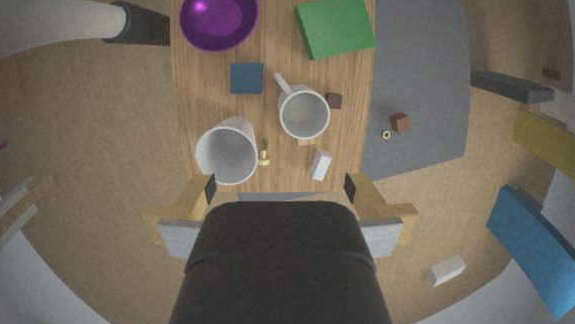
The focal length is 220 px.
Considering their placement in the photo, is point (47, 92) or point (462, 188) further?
point (462, 188)

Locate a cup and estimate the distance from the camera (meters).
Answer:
(228, 151), 0.389 meters

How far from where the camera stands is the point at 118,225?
4.421 ft

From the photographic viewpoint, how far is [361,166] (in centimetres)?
45.4

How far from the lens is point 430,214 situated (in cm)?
151.0

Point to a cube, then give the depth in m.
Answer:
[246, 77], 0.312 m

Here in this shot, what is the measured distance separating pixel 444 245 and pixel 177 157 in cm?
253.5

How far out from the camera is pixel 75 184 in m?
1.153

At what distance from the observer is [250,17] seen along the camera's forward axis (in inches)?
11.60

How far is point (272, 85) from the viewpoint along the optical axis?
367mm

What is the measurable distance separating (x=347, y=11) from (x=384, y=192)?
128.8cm

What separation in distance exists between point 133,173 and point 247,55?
126.3cm

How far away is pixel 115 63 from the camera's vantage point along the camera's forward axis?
854mm

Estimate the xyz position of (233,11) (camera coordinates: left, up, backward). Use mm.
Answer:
(87, 255, -299)

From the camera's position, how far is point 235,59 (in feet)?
1.120

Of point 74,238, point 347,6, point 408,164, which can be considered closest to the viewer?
point 347,6

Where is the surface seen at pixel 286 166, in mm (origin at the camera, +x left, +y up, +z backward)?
(1, -9, -440)

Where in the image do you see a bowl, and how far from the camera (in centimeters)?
(218,15), 29.9 centimeters

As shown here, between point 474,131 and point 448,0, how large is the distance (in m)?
1.398

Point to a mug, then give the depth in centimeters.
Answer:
(302, 110), 38.7 centimeters

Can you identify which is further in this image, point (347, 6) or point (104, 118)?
point (104, 118)

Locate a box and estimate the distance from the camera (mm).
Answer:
[334,26], 289 mm

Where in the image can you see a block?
[320,164]
